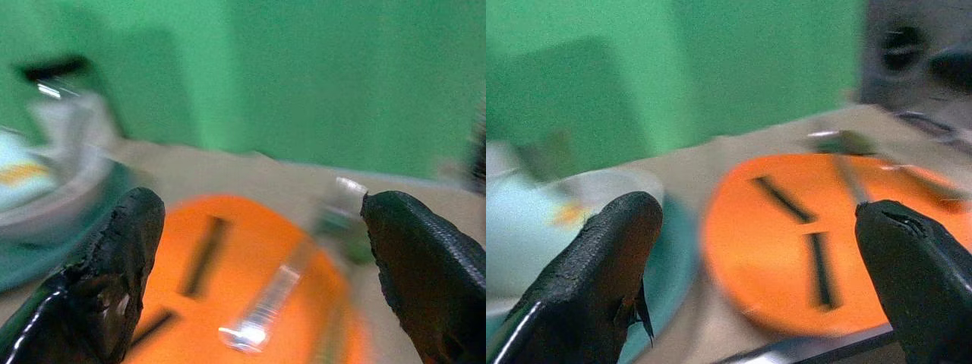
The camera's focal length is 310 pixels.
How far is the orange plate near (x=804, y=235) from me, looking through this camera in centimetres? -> 27.7
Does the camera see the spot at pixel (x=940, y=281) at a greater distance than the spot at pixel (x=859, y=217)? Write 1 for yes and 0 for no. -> 0
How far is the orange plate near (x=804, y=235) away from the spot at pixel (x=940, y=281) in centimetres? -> 21.8
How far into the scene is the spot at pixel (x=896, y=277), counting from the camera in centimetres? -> 7.7
